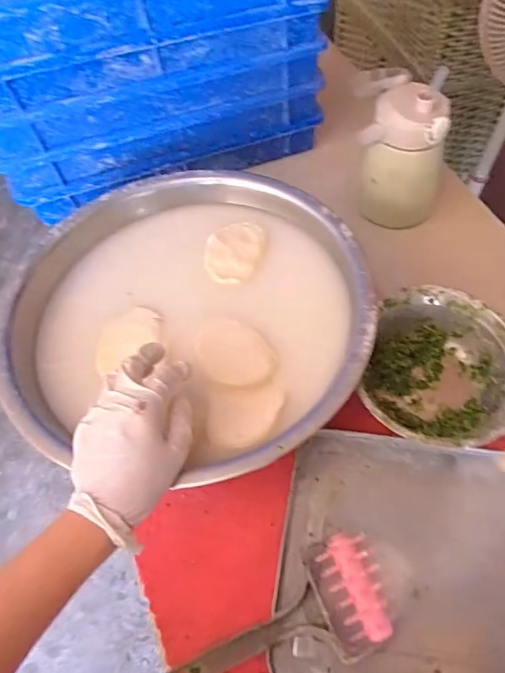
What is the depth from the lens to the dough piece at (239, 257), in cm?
55.4
